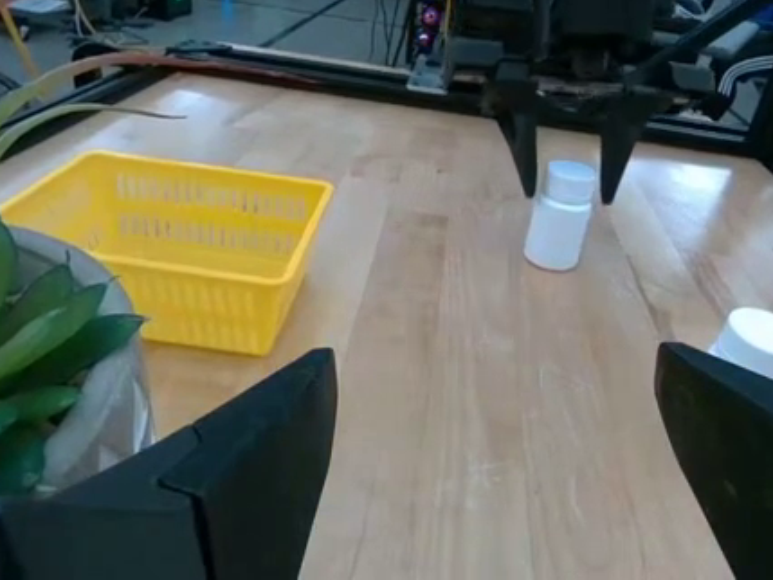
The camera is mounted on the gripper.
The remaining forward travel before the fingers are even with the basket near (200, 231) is 0.25 m.
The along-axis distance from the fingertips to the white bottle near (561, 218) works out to 0.29 m.
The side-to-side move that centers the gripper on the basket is 0.16 m left.
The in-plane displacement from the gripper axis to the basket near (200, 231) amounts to 0.16 m left and 0.05 m down.
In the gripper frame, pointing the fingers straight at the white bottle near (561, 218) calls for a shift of 0.07 m right and 0.05 m down.
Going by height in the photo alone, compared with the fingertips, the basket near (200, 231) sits higher.
